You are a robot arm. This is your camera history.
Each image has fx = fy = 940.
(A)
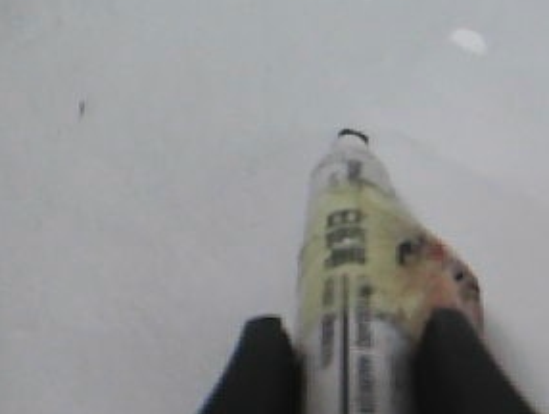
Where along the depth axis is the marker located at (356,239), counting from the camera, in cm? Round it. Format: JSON {"answer_cm": 12}
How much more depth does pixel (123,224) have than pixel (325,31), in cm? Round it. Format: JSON {"answer_cm": 4}
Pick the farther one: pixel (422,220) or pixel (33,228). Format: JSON {"answer": "pixel (33,228)"}
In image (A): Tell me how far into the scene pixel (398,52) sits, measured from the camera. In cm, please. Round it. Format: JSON {"answer_cm": 19}
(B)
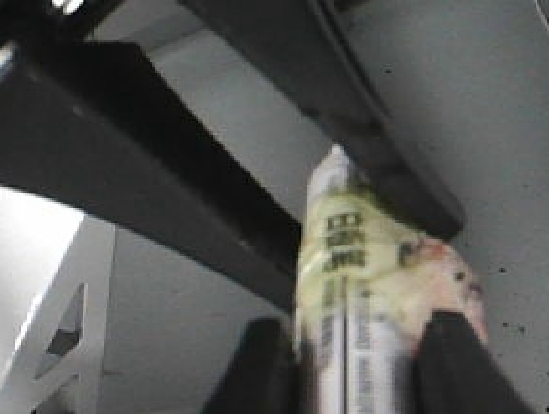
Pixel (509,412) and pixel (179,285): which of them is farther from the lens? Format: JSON {"answer": "pixel (179,285)"}
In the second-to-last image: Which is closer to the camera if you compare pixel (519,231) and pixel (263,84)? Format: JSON {"answer": "pixel (519,231)"}
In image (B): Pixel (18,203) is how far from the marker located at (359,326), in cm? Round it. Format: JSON {"answer_cm": 41}
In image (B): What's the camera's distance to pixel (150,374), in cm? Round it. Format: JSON {"answer_cm": 128}
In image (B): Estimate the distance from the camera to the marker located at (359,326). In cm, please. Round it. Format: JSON {"answer_cm": 11}
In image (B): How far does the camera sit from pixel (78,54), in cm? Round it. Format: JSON {"answer_cm": 17}
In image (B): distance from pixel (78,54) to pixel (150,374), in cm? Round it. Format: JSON {"answer_cm": 115}
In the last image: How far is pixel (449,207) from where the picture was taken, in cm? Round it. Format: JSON {"answer_cm": 15}
